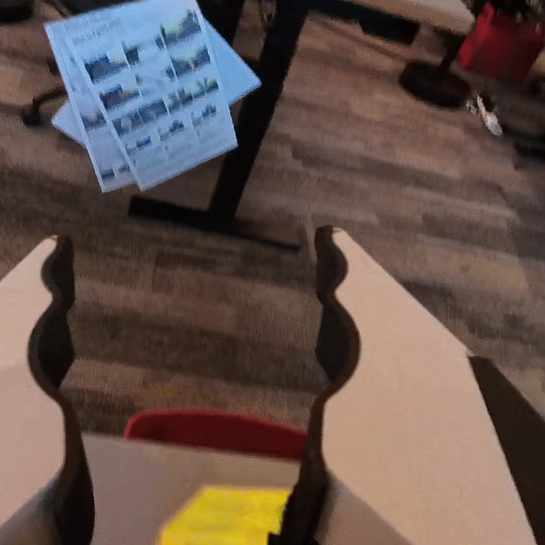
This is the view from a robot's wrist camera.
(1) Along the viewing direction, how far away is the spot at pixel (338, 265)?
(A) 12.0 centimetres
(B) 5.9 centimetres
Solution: A
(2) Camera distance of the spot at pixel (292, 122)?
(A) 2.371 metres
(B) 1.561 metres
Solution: A
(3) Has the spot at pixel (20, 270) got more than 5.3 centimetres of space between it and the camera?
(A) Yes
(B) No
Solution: A
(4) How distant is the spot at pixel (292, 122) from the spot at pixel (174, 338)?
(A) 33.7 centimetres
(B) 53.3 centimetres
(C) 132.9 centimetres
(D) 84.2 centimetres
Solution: C
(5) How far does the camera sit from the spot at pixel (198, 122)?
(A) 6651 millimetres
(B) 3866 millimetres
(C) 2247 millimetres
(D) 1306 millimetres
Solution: D
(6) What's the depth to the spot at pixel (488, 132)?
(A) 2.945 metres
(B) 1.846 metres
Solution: A
